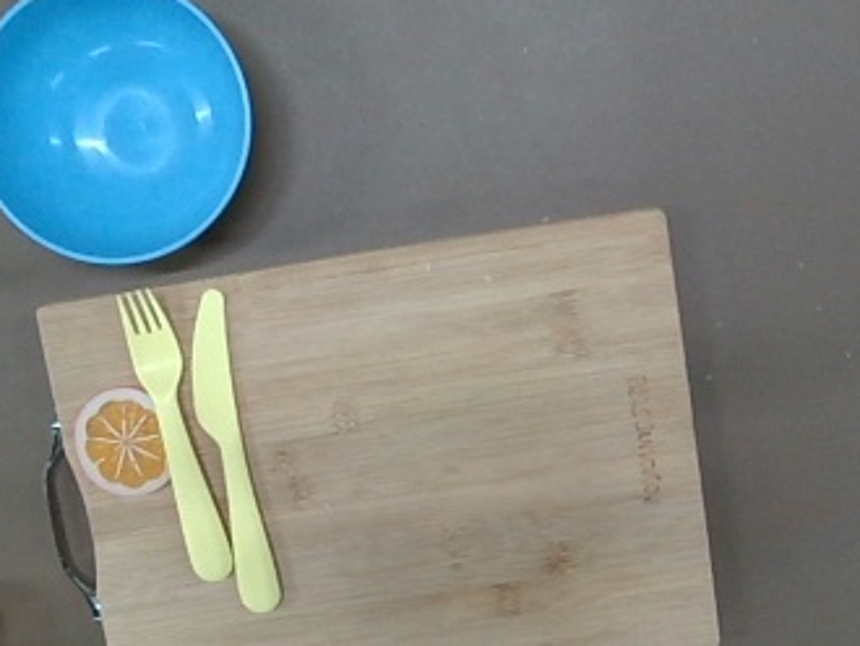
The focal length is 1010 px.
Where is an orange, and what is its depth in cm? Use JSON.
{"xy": [118, 436], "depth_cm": 52.5}
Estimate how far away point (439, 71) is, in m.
0.52
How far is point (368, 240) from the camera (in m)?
0.53
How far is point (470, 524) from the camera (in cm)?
53.0
